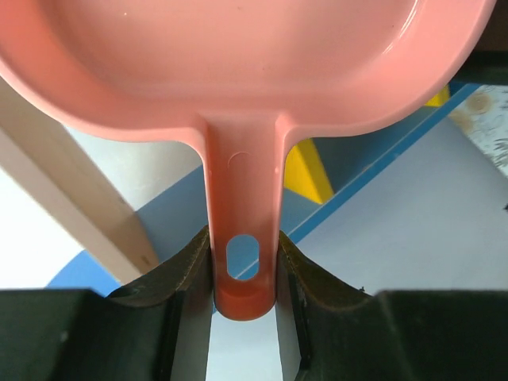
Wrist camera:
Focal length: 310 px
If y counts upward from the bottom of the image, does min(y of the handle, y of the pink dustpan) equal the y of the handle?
yes
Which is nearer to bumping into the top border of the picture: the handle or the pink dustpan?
the pink dustpan
